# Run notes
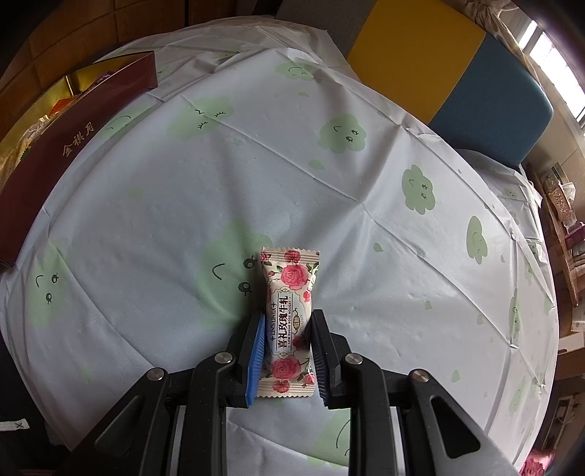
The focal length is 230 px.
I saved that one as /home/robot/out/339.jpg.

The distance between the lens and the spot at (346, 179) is 172 millimeters.
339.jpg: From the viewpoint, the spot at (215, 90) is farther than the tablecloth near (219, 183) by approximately 29 millimeters.
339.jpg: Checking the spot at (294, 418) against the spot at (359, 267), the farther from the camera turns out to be the spot at (359, 267).
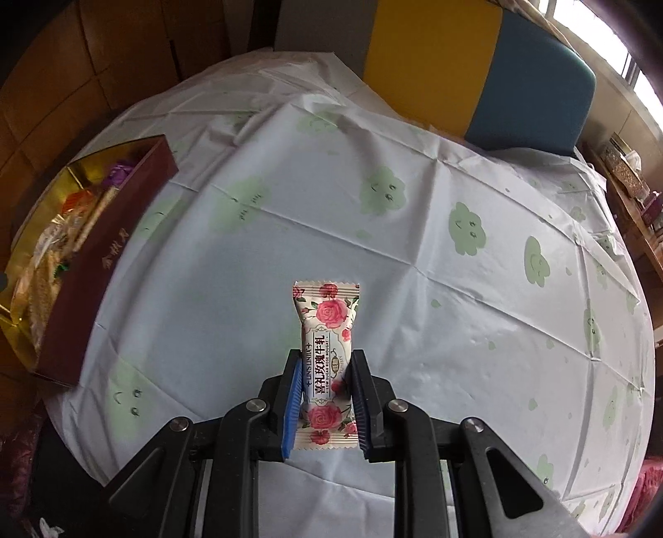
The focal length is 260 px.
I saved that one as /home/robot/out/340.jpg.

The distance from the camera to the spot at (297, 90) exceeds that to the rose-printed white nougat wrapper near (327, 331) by 255 millimeters.
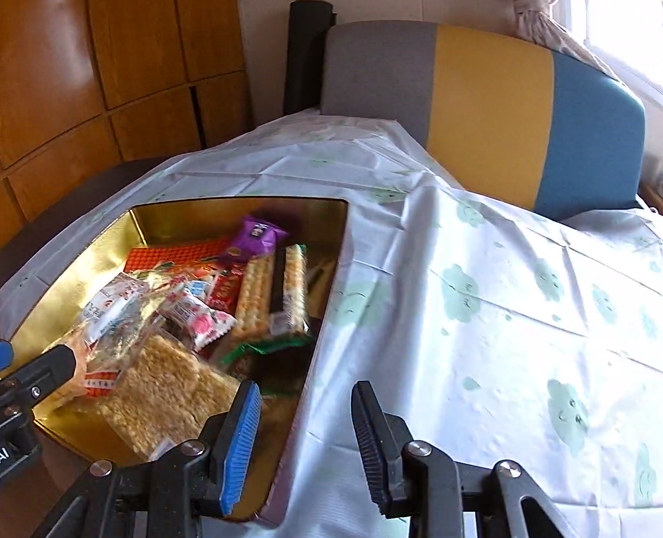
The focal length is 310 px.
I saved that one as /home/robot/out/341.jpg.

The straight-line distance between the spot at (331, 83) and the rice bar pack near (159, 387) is 1058 millimeters.
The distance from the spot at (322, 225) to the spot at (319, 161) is 258 millimeters.
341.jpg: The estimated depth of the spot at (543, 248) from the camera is 337 millimeters.
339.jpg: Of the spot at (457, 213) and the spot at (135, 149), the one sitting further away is the spot at (457, 213).
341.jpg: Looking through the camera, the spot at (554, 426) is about 167 millimeters away.
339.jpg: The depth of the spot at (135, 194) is 130 millimeters.
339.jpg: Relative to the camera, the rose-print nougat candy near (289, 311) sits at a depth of 113 millimeters.
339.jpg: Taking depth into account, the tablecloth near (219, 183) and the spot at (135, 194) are 64 millimeters apart.
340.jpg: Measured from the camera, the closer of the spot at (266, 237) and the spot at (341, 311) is the spot at (341, 311).
